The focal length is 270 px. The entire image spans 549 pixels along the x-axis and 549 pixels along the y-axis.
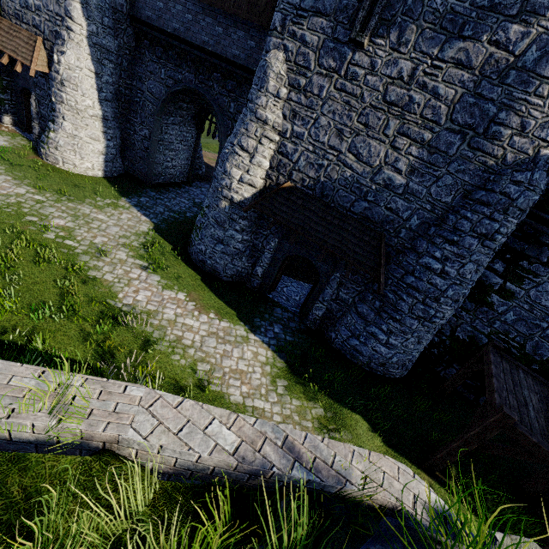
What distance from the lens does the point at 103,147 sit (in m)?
16.5

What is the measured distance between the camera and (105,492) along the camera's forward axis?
7.00 ft

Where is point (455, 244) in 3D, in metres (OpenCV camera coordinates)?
(5.97, -1.00, 9.04)

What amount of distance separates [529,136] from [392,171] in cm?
359

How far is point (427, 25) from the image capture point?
785cm

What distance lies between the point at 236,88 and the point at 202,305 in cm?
1106

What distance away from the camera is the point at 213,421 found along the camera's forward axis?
9.34 ft

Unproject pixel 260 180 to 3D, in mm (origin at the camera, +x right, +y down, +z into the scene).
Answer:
(-594, -3943, 11523)

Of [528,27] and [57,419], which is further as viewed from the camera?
[528,27]

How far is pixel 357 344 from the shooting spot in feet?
36.5

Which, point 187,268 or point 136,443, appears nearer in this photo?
point 136,443

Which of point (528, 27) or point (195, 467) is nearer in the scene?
point (195, 467)

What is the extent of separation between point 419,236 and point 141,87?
57.8 feet

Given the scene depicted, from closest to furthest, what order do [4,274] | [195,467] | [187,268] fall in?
1. [195,467]
2. [4,274]
3. [187,268]

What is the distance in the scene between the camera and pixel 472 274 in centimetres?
920

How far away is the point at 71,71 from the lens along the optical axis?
13.9 metres

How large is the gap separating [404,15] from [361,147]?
3572 millimetres

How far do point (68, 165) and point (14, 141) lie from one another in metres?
4.07

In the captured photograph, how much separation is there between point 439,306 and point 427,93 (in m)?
6.87

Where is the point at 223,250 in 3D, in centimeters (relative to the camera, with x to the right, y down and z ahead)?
(-239, -110, 1283)

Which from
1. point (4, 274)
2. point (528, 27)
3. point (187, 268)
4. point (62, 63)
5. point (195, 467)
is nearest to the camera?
point (195, 467)

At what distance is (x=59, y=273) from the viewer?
389 inches

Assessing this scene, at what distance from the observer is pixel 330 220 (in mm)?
10547
